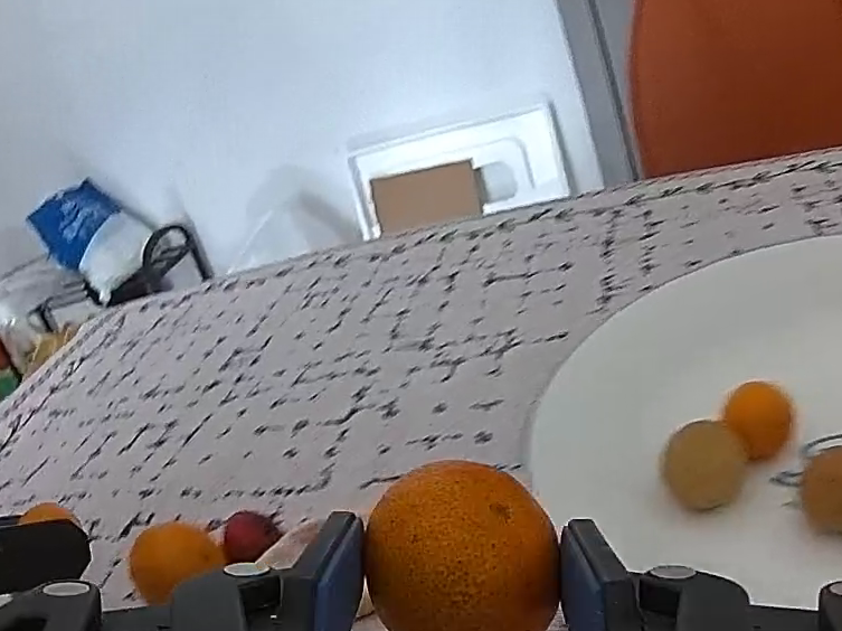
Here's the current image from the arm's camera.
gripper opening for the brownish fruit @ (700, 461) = 2.5cm.
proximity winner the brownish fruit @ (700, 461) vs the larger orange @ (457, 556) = The larger orange.
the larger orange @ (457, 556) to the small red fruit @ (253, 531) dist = 18.1cm.
